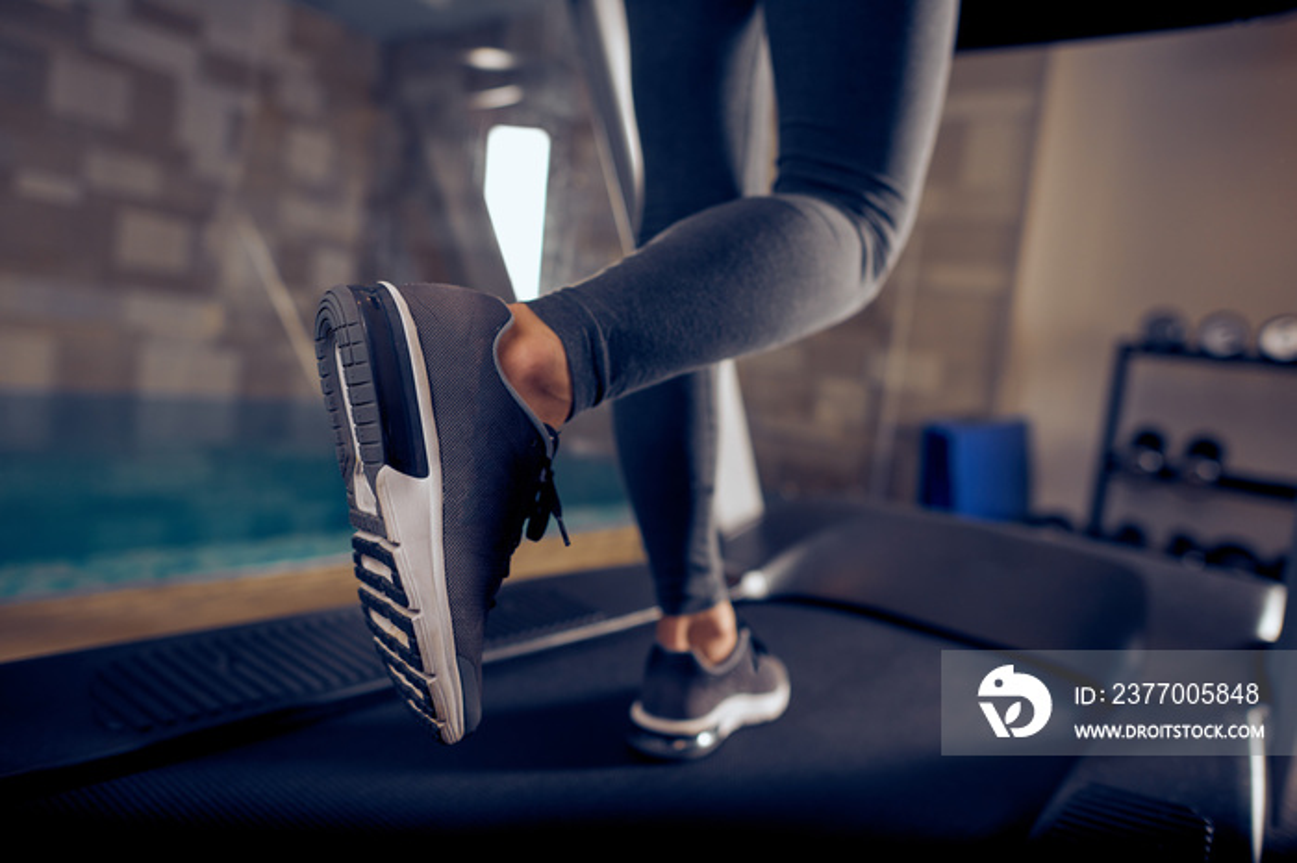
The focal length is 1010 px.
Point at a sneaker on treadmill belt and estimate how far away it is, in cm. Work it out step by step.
Pixel: (430, 476)
Opposite edges: (412, 287), (456, 739)
Span in pixels = sqrt((456 - 412)^2 + (739 - 287)^2) = 454 px
Actual span ≈ 25.0 cm
Distance = focal length * actual span / span in pixels = 1010 * 25.0 / 454 = 55.6 cm
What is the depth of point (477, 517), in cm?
56.5
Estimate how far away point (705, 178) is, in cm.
71.1
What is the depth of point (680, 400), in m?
0.702
